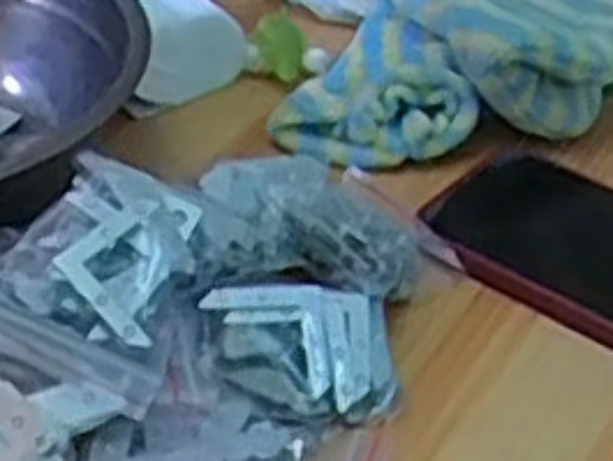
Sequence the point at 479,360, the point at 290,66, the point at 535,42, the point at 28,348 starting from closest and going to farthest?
the point at 28,348 → the point at 479,360 → the point at 535,42 → the point at 290,66

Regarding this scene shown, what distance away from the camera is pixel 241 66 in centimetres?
64.2

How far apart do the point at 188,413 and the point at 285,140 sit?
0.19m

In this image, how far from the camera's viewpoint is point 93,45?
1.971 feet

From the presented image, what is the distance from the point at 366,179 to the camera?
0.56m

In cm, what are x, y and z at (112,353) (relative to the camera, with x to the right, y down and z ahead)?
(-6.3, 4.0, 44.2)

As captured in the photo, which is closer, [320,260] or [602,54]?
[320,260]

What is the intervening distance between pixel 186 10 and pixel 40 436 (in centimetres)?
26.0

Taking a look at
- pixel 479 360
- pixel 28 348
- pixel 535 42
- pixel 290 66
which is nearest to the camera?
pixel 28 348

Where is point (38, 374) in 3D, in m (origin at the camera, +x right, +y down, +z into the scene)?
(-0.086, 0.046, 0.438)

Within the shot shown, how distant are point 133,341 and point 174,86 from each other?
218 millimetres

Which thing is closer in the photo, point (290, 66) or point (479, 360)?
point (479, 360)

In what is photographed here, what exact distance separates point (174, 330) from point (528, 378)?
130 mm

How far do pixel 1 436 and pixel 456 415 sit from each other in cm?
15.5

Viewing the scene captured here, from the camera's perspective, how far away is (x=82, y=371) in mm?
438

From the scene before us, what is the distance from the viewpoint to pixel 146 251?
460 mm

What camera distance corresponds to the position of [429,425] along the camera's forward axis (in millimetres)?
471

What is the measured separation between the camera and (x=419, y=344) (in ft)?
1.64

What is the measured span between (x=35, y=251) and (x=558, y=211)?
0.723 ft

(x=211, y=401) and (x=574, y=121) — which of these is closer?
(x=211, y=401)

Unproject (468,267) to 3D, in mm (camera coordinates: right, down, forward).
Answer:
(64, 15, 531)

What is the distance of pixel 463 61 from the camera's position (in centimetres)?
58.3

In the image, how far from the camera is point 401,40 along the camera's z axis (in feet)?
2.07
